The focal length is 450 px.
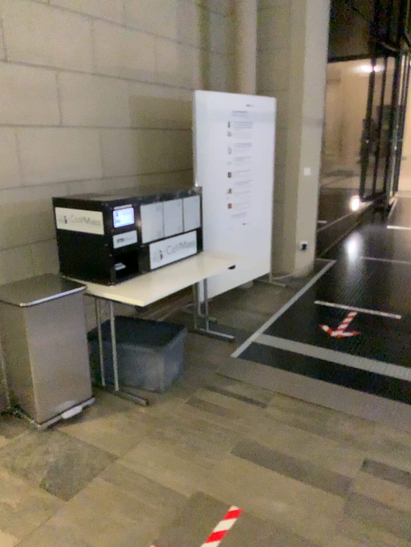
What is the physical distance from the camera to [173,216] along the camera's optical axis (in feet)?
10.3

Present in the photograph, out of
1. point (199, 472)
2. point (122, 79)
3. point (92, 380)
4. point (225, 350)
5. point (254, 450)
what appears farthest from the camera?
point (122, 79)

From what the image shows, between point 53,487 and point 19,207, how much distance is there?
1.81 metres

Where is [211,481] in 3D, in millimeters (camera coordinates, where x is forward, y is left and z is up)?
(2092, -34, -1001)

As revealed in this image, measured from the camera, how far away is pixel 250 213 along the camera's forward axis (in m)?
4.43

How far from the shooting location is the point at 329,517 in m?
1.89

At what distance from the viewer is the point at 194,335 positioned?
3.68 metres

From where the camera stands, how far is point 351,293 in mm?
4293

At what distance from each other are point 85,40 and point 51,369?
7.89ft

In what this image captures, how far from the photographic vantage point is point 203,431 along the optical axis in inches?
96.9

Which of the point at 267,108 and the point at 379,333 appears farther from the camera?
the point at 267,108

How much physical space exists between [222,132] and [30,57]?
1.65 metres

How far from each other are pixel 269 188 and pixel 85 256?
2516 millimetres

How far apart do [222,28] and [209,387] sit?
339 cm

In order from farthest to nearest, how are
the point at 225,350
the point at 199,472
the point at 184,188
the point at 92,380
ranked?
the point at 184,188 → the point at 225,350 → the point at 92,380 → the point at 199,472

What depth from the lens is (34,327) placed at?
239cm

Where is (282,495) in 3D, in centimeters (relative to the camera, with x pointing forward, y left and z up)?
(200, -35, -102)

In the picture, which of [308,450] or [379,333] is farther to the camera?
[379,333]

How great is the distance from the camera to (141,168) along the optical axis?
407cm

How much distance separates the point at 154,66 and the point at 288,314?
99.9 inches

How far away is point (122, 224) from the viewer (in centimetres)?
270

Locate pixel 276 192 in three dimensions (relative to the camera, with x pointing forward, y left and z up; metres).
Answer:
(4.86, -0.78, 0.82)

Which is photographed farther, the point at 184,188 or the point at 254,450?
the point at 184,188
